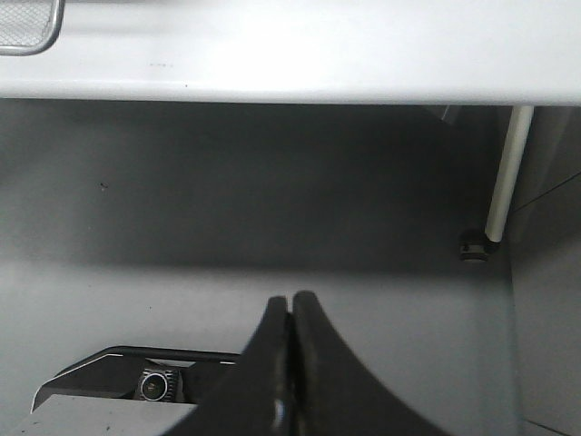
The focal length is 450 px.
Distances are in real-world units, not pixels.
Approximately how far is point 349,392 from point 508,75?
0.384m

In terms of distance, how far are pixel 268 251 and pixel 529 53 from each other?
794mm

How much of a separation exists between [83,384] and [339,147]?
0.787 meters

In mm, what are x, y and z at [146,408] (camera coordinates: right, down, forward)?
(-257, 366, 823)

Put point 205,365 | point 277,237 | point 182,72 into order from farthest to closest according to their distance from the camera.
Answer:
point 277,237 > point 205,365 > point 182,72

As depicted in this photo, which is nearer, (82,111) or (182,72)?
(182,72)

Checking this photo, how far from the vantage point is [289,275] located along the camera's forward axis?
3.548 ft

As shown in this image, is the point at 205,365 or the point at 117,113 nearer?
the point at 205,365

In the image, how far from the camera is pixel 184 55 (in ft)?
1.306

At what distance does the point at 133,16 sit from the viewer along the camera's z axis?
1.345 feet

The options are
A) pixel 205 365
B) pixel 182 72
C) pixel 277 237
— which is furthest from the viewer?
pixel 277 237

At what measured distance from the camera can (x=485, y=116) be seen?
113.2 cm

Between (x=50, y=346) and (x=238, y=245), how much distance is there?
1.655ft

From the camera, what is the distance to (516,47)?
388mm

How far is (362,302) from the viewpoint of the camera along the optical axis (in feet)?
3.450

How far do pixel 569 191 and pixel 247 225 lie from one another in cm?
68.2

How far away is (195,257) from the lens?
111.0 centimetres

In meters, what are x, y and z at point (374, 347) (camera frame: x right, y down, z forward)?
(0.198, 0.319, 1.024)

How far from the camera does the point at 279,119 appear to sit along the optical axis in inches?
45.94

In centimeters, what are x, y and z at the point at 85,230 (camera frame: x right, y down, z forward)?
(-51.5, 5.8, 114.9)

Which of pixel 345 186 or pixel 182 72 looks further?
pixel 345 186

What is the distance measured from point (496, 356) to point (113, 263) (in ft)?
3.047

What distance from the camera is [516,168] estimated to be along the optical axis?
83.9 cm
